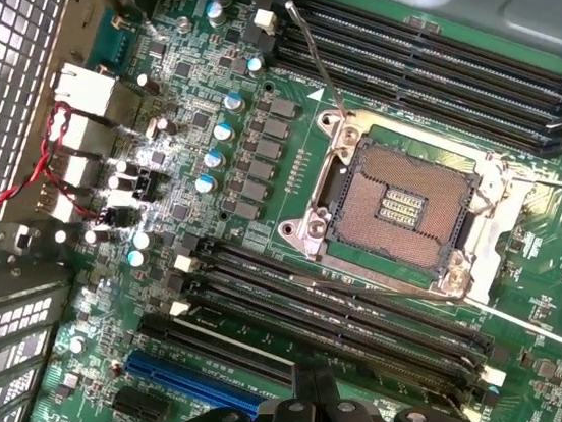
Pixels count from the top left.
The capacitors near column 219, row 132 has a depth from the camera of 188 millimetres.
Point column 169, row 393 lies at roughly 199 millimetres from the camera.
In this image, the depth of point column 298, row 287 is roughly 194 millimetres.
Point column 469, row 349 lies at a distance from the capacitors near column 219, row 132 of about 153 millimetres.
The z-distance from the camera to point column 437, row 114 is 184 millimetres.
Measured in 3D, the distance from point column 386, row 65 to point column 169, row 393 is 192 millimetres.
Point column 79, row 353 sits 202 millimetres from the camera.
